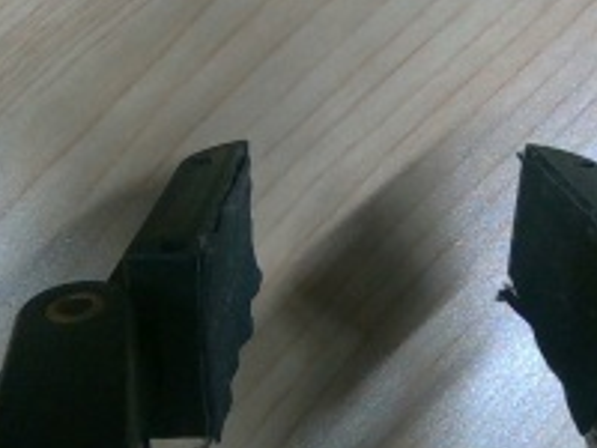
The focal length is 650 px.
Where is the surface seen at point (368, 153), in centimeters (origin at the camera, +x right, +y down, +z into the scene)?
(1.4, -1.4, 12.6)

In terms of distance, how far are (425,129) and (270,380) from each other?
57 millimetres

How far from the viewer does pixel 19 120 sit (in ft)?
0.413

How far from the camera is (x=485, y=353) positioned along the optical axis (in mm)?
124

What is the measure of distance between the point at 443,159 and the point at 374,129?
0.048 ft

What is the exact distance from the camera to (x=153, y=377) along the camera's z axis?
7.6 centimetres

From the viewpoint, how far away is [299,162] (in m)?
0.126

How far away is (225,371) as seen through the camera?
8.3 cm

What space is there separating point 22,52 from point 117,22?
1.9 cm

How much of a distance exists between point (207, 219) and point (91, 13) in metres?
0.071

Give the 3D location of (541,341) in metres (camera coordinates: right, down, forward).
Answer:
(0.034, 0.016, 0.089)

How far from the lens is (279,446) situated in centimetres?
12.3

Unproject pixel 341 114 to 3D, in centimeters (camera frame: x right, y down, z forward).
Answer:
(0.9, -2.2, 12.7)

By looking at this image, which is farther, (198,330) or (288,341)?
(288,341)

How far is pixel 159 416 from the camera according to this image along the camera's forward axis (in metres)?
0.078

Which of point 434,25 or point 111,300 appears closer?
point 111,300

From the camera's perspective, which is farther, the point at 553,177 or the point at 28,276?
the point at 28,276

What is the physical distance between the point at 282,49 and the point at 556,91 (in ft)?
0.184

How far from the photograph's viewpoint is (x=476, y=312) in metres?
0.124

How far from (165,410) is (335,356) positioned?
51 millimetres

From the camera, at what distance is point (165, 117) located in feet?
0.414
